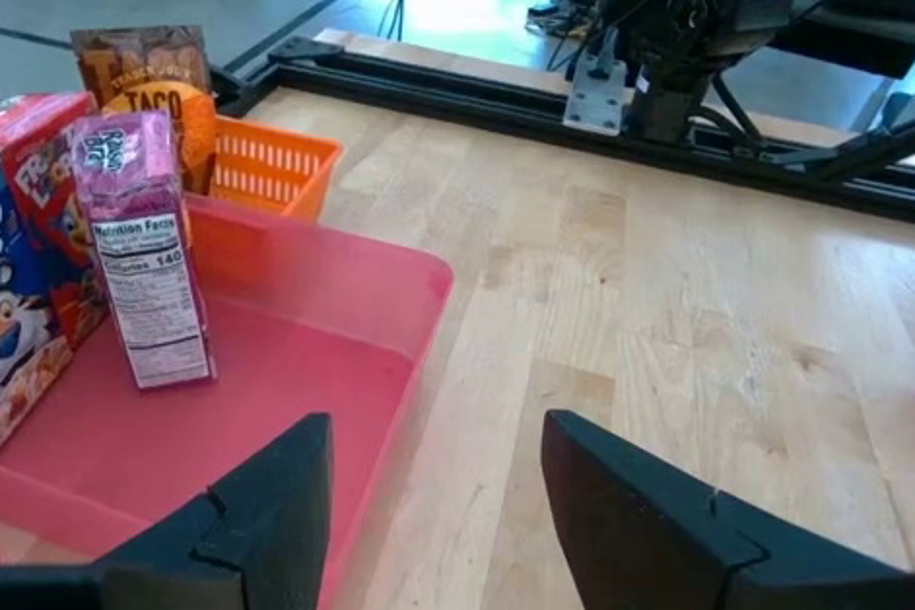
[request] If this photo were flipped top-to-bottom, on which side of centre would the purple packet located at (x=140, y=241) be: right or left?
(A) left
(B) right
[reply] A
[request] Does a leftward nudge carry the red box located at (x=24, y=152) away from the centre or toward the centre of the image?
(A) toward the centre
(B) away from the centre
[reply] B
